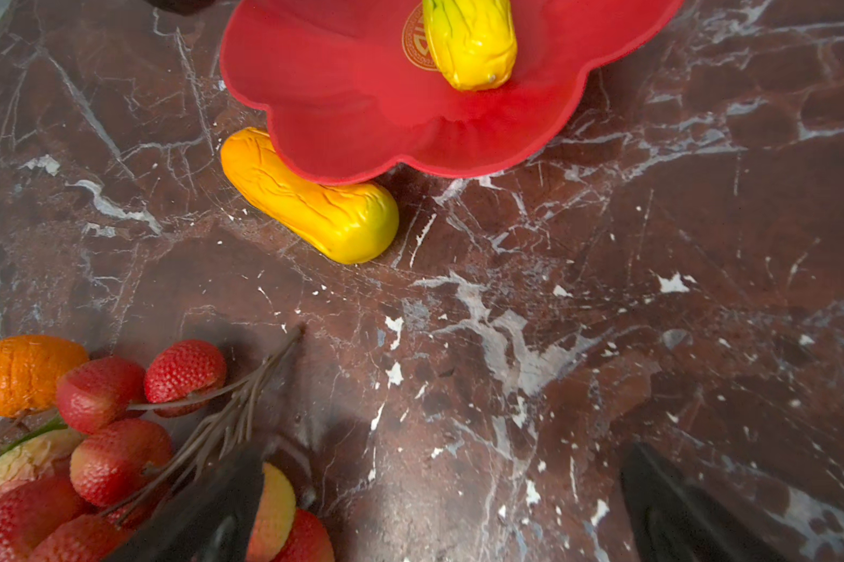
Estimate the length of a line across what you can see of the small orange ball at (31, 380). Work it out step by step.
True span ~ 4.4 cm
Edges: (22, 335), (38, 411)
Span in pixels = sqrt((38 - 22)**2 + (411 - 335)**2) = 78 px
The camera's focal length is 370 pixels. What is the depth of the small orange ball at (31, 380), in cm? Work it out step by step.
Depth = focal length * true span / span in pixels = 370 * 4.4 / 78 = 20.9 cm
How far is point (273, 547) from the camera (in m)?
0.145
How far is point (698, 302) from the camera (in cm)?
16.6
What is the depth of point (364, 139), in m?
0.213
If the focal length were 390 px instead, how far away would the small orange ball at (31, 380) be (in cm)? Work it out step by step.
Depth = focal length * true span / span in pixels = 390 * 4.4 / 78 = 22.0 cm
